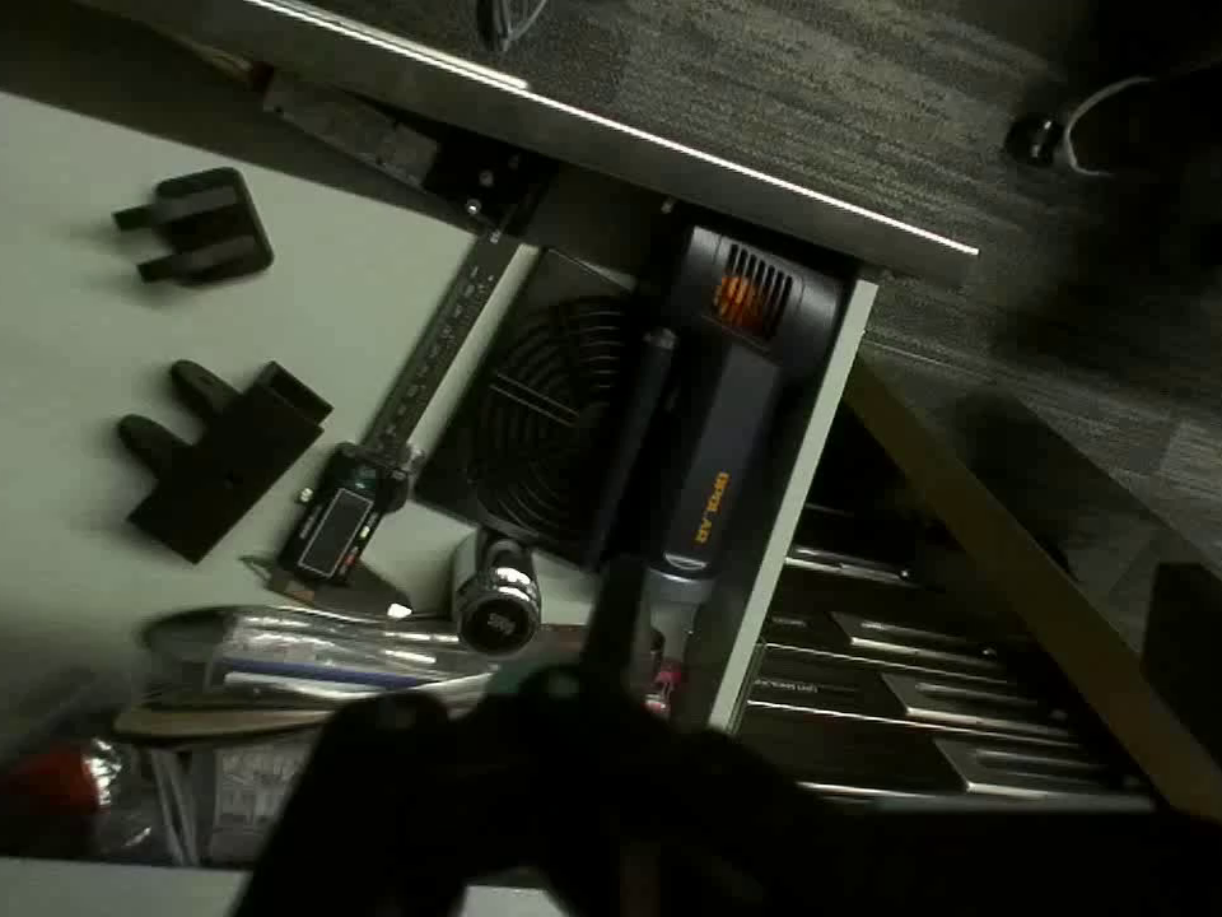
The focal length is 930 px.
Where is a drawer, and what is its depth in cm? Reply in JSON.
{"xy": [22, 331], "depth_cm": 36.2}
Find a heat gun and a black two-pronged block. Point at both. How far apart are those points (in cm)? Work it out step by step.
Heat gun: at (722, 447), depth ≈ 40.1 cm
Black two-pronged block: at (225, 466), depth ≈ 36.8 cm
Gap in the image plane ≈ 19.5 cm
Depth gap = 40.1 - 36.8 = 3.3 cm
Distance = sqrt(gap in the image plane^2 + depth gap^2) = sqrt(19.5^2 + 3.3^2) = 19.8 cm
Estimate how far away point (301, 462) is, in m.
0.405
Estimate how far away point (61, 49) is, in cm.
33.5
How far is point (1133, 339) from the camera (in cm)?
157.6
